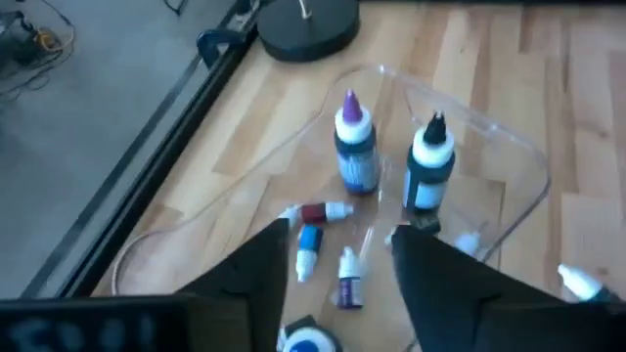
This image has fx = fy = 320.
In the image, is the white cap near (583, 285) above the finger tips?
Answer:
no
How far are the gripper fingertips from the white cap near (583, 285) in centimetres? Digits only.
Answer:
23.0
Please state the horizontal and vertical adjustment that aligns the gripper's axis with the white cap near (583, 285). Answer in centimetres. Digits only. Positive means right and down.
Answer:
(+18.6, +9.6)
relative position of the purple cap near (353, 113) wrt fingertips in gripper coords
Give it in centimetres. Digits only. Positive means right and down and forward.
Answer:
(+1.8, -2.0, +14.4)
